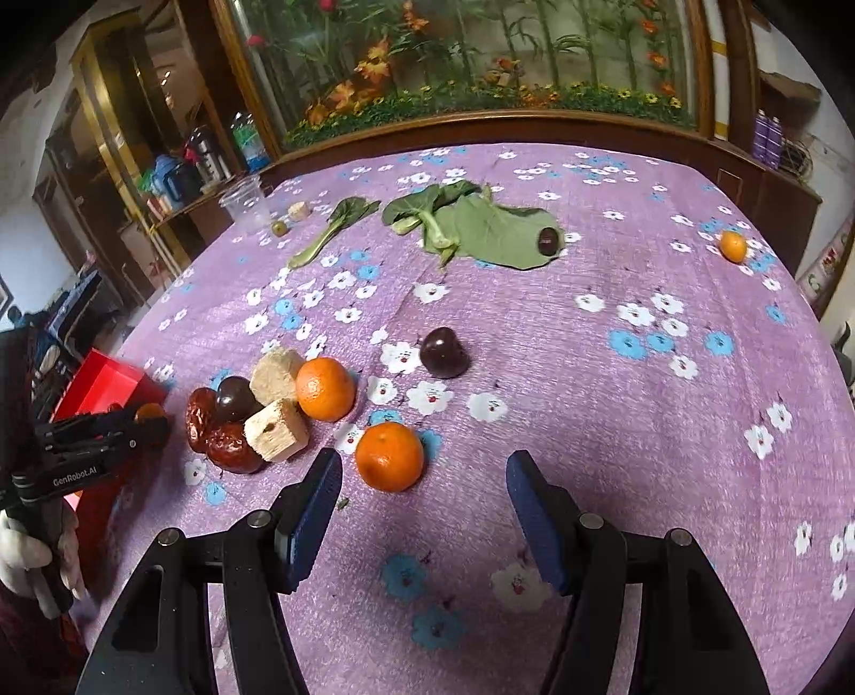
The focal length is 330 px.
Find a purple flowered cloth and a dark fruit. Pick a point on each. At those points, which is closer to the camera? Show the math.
Purple flowered cloth: pixel (669, 382), depth ≈ 15.2 cm
Dark fruit: pixel (443, 355), depth ≈ 17.8 cm
Compare the depths: 15.2 < 17.8
Closer to the camera: purple flowered cloth
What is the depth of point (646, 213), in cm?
27.0
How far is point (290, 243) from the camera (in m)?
0.373
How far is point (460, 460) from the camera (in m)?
0.157
